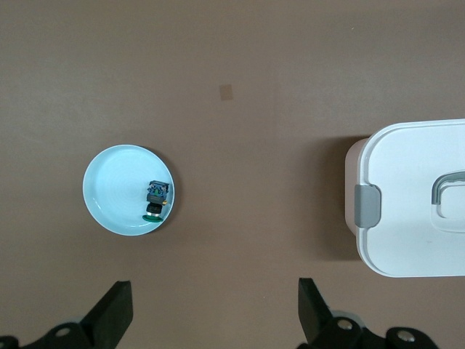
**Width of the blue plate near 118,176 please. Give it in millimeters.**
182 mm or so.

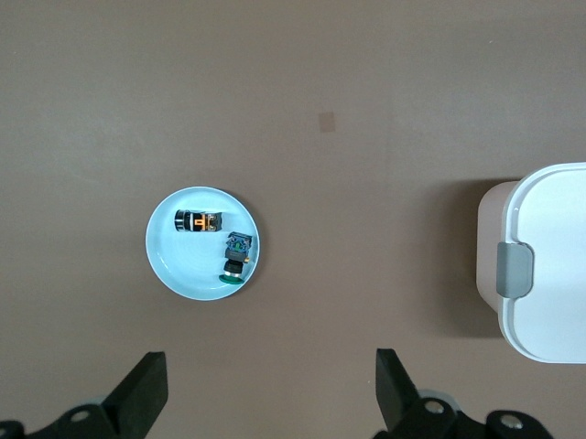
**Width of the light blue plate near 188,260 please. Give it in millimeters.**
184 mm or so.

